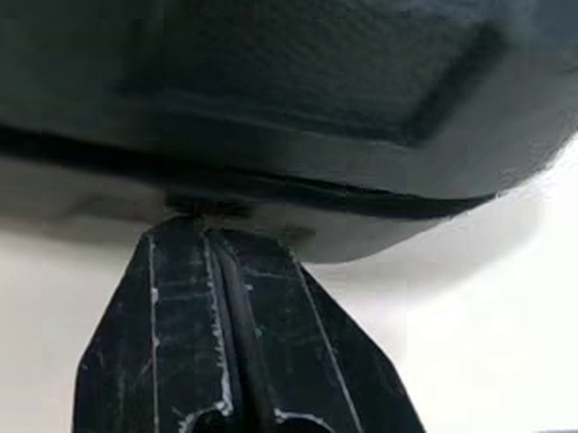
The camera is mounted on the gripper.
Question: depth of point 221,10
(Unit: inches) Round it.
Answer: 3 in

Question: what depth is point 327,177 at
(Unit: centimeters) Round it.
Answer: 9 cm

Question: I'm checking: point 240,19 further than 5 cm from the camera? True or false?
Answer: True

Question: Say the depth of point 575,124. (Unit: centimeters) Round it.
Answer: 9 cm

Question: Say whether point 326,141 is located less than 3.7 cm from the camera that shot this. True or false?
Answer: False

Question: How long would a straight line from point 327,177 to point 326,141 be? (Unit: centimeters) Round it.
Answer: 1 cm

